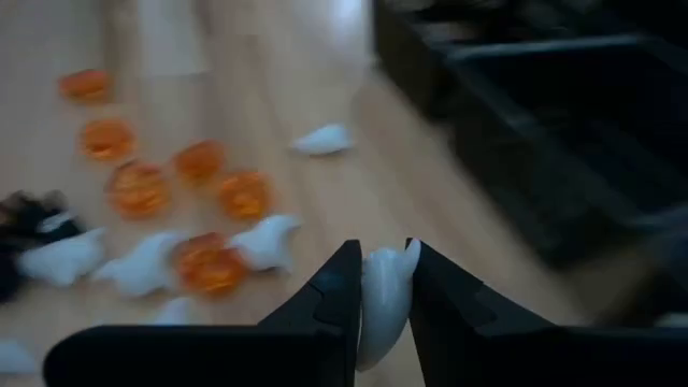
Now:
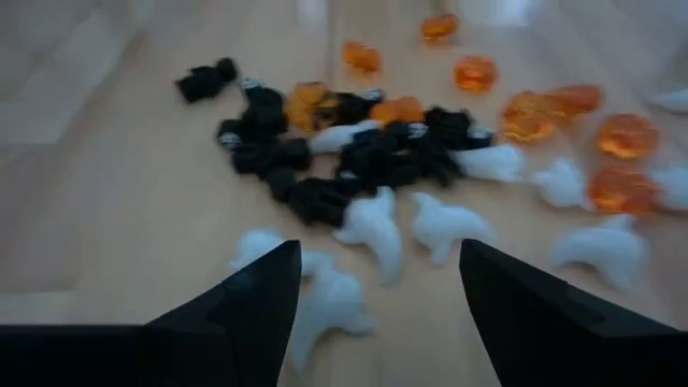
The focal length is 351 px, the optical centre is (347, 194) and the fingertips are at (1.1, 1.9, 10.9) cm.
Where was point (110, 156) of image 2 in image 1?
out of view
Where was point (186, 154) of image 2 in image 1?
out of view
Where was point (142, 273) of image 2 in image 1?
out of view
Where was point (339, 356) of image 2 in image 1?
out of view
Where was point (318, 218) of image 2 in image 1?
out of view
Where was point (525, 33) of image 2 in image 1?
[196, 81]
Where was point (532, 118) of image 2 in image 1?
[138, 191]
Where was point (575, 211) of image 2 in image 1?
[161, 294]
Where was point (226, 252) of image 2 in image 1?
out of view
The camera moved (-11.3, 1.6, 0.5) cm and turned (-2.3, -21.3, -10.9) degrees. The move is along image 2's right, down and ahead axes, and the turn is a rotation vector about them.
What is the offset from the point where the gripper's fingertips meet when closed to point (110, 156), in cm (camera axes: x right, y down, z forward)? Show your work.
Match in image 1: out of view, so can't triangulate
Estimated depth ≈ 16.8 cm
Right of the camera ≈ -11.5 cm
Down from the camera ≈ -1.8 cm
Offset = (right, down, depth) − fingertips = (-11.5, -1.8, 16.8) − (1.1, 1.9, 10.9) = (-12.6, -3.7, 5.9) cm
Between the fingers? no
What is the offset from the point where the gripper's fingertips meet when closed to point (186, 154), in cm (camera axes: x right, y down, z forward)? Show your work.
Match in image 1: out of view, so can't triangulate
Estimated depth ≈ 17.0 cm
Right of the camera = (x − centre x) × depth / focal length = (186 − 347) × 17.0 / 351 = -7.8 cm
Down from the camera = (y − centre y) × depth / focal length = (154 − 194) × 17.0 / 351 = -1.9 cm
Offset = (right, down, depth) − fingertips = (-7.8, -1.9, 17.0) − (1.1, 1.9, 10.9) = (-8.9, -3.8, 6.1) cm
Between the fingers? no
